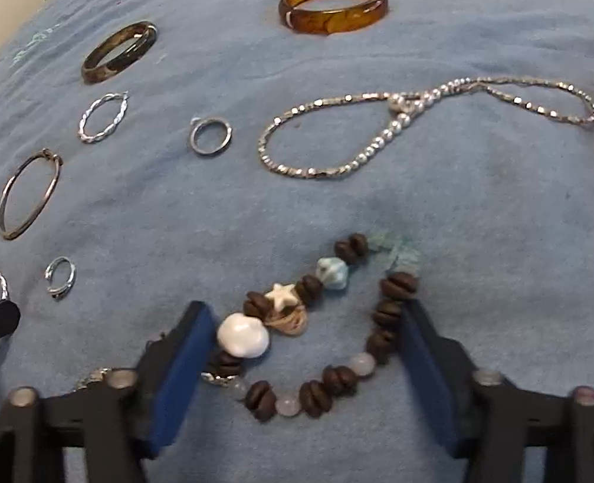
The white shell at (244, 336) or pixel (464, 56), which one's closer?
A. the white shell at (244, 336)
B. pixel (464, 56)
A. the white shell at (244, 336)

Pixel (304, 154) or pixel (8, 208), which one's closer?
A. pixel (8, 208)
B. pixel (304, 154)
B. pixel (304, 154)

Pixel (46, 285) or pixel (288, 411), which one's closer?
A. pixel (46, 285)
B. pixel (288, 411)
B. pixel (288, 411)

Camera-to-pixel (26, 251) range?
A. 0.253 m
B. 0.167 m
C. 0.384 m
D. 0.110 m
B. 0.167 m

